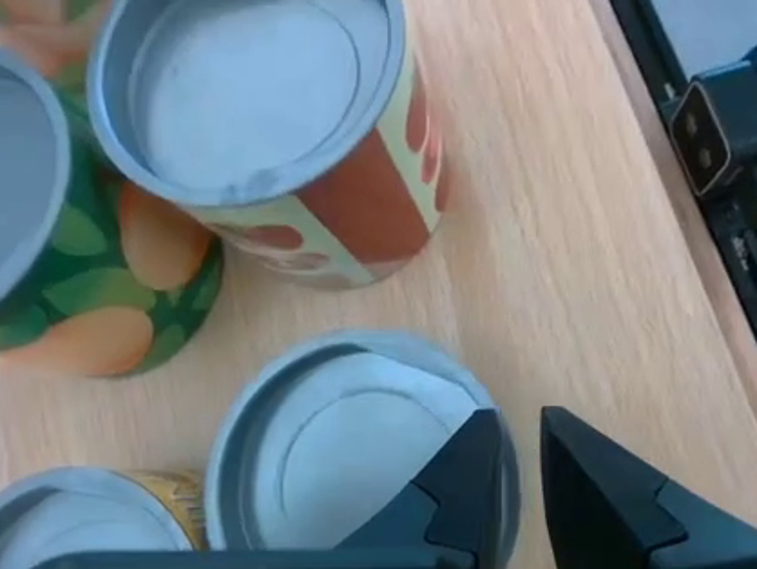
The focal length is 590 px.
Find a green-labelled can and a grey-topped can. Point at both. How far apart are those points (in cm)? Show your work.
Green-labelled can: at (49, 270), depth ~ 11.2 cm
Grey-topped can: at (355, 406), depth ~ 12.8 cm
Difference across the image ~ 6.3 cm
Depth difference = 12.8 - 11.2 = 1.6 cm
Distance = sqrt(difference across the image**2 + depth difference**2) = sqrt(6.3**2 + 1.6**2) = 6.5 cm
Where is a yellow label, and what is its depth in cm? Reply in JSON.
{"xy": [178, 488], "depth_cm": 13.3}
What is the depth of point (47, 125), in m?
0.122
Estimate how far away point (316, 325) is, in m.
0.162
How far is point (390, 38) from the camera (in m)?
0.107
